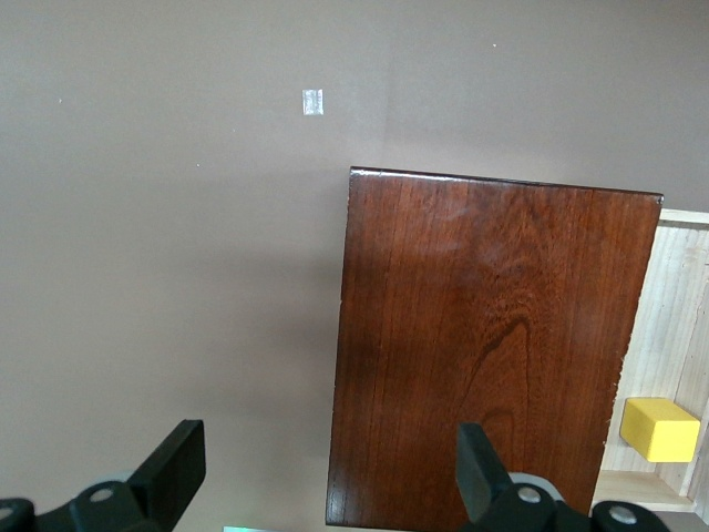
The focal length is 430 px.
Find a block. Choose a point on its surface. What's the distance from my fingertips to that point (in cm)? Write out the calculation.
Where the fingertips would meet: pixel (331, 433), depth ≈ 16.4 cm
Block: pixel (660, 431), depth ≈ 44.6 cm
Forward = object depth − fingertip depth = 44.6 − 16.4 = 28.2 cm
Right of the fingertips ≈ 32.8 cm
Down from the fingertips ≈ 10.6 cm
Straight-line distance = √(forward² + right² + down²) = √(28.2² + 32.8² + 10.6²) = 44.5 cm
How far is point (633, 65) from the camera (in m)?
0.516
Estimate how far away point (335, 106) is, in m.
0.530
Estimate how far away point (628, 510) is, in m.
0.094
